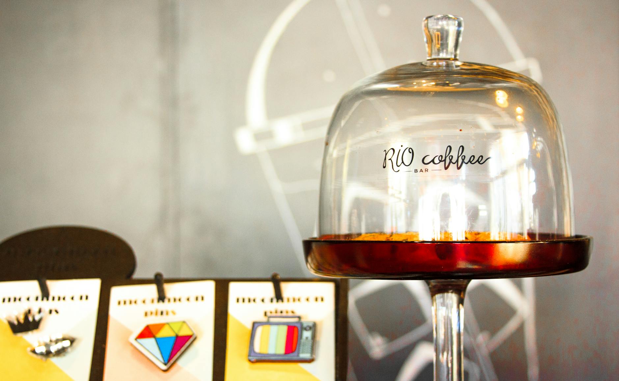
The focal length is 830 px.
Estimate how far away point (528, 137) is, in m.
0.495
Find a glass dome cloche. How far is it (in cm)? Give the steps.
Pixel: (445, 173)
Endpoints: (322, 175), (567, 173)
Span in pixels = sqrt((567 - 322)^2 + (175 - 173)^2) = 245 px
Real span: about 14.6 cm
Distance = focal length * real span / span in pixels = 830 * 14.6 / 245 = 49.5 cm
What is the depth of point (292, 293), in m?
0.578
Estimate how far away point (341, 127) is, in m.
0.534
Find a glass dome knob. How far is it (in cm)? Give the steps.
Pixel: (443, 36)
Endpoints: (442, 15), (443, 59)
Span in pixels = sqrt((443 - 442)^2 + (59 - 15)^2) = 44 px
Real span: about 2.8 cm
Distance = focal length * real span / span in pixels = 830 * 2.8 / 44 = 52.8 cm
